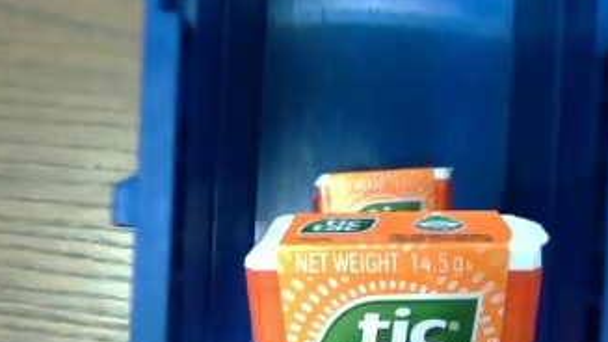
- Which of these is closer to the viewer: the spot at column 348, row 60 or the spot at column 369, row 253?
A: the spot at column 369, row 253 B: the spot at column 348, row 60
- A
- how much farther is the spot at column 579, row 205 compared to the spot at column 309, row 246
A: 113 mm B: 244 mm C: 52 mm
- C
- Of the spot at column 447, row 328 and the spot at column 95, row 142, is the latter farther from the camera?
A: Yes B: No
- A
- Is the spot at column 112, row 80 nearer than 400 mm to the camera or not?
A: No B: Yes
- B
- Measure the spot at column 369, row 253 to the spot at column 112, row 80, straight line.
A: 108 mm B: 155 mm
- B
- How far would I have to move to get from the spot at column 348, row 60 to the spot at column 95, row 142 in a straight line?
A: 49 mm B: 86 mm
- B
